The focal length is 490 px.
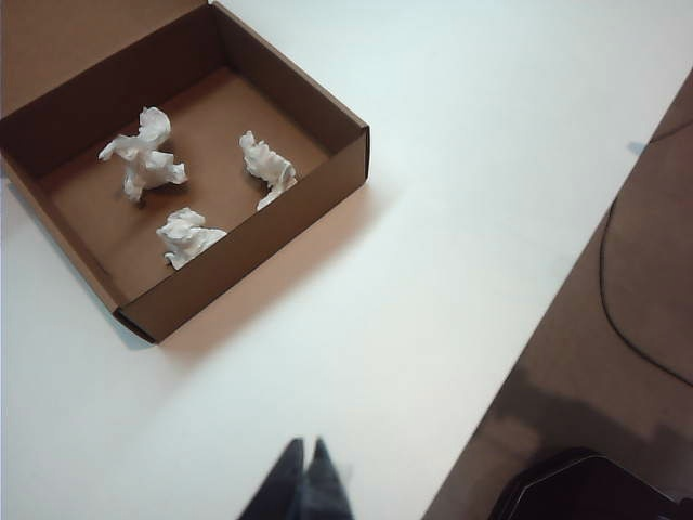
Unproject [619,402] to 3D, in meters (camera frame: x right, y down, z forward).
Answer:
(0.552, 0.295, 1.034)

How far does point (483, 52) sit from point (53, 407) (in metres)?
0.449

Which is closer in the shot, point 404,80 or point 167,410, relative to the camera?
point 167,410

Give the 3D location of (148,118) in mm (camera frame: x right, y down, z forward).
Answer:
(-163, -113, 390)

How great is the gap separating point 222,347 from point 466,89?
11.88 inches

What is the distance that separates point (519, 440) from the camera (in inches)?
39.43

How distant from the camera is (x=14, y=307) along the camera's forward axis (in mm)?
352

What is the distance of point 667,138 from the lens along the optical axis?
4.371 ft

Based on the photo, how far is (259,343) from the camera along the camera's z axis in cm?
33.9

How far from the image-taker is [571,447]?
996 millimetres

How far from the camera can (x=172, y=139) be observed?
0.414 m

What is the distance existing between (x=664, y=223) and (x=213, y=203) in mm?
1207

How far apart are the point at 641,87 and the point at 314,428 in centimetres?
40.2

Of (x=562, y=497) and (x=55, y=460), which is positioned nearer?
(x=55, y=460)

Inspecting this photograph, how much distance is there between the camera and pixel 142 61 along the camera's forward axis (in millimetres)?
393

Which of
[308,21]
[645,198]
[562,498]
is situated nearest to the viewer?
[308,21]

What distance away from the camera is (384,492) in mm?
299

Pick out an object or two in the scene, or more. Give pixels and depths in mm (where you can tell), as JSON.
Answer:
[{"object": "box floor", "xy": [217, 142], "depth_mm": 412}, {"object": "largest", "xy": [144, 153], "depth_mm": 356}, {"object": "thin dark cable", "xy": [616, 327]}]
